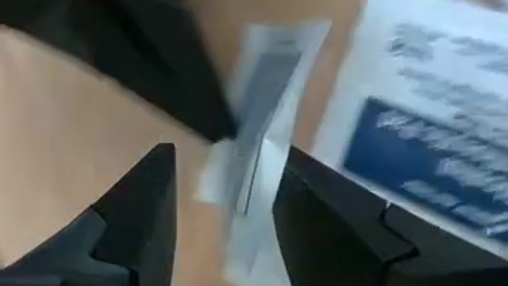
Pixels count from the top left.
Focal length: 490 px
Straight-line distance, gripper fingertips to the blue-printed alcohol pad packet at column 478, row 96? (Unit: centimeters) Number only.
5.3
